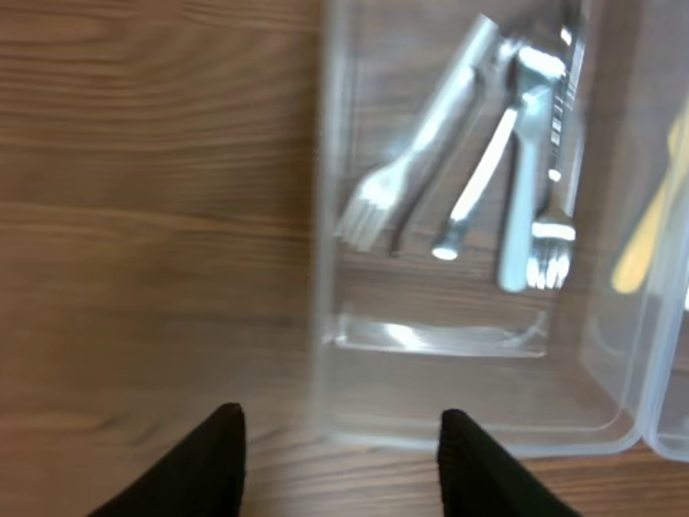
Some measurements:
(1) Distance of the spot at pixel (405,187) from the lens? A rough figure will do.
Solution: 13 inches
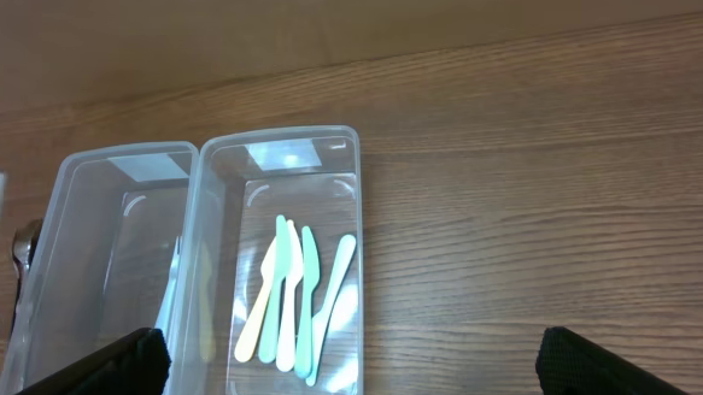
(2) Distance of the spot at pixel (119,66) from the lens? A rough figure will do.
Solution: 23 inches
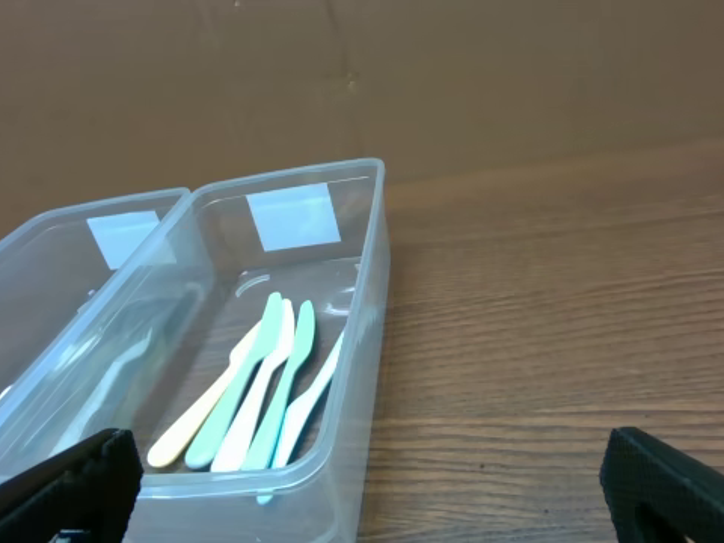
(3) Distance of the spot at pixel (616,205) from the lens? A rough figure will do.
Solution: 19 inches
